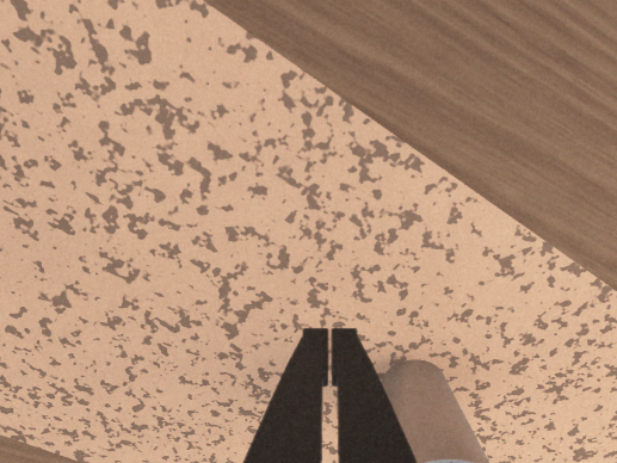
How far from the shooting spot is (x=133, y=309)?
0.29 m

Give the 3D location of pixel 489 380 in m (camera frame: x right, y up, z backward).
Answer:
(0.143, -0.117, -0.308)

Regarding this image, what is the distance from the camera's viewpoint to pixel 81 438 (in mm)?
353

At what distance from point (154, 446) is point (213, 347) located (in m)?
0.13

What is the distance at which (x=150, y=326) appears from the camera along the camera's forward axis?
0.29 m

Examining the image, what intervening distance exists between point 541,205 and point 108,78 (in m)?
0.26

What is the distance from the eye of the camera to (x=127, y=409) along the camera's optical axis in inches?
13.18

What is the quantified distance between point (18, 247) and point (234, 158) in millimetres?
156

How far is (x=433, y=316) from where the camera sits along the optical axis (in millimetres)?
281

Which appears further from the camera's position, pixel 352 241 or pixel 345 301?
pixel 345 301

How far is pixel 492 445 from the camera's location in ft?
1.13

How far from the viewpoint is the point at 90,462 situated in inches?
14.50

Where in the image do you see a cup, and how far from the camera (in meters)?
(442,440), 0.231 meters

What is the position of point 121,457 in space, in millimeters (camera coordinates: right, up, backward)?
(-166, -202, -364)

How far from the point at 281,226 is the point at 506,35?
162 mm

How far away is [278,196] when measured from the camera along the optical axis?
0.24 m

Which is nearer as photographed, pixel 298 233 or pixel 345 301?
pixel 298 233
